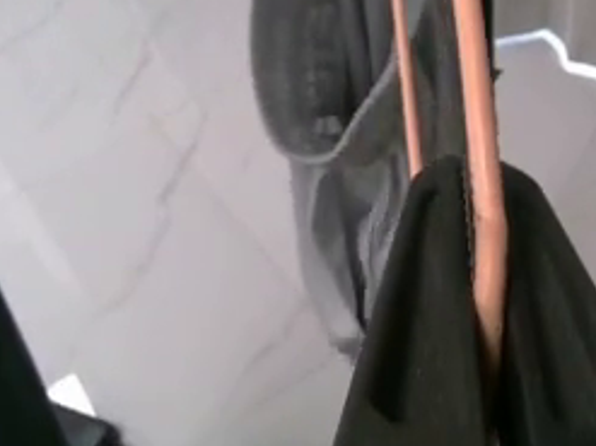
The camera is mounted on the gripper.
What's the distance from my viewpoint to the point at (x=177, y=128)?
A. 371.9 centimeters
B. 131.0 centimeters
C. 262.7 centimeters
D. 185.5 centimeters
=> D
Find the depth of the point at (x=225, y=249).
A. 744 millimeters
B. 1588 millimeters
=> B
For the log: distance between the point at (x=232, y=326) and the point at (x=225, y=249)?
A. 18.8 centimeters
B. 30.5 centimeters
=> A
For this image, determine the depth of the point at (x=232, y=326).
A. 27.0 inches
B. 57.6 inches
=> B
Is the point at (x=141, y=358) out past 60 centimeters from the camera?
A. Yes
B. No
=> A
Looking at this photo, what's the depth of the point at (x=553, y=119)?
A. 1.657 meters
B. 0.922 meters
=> A
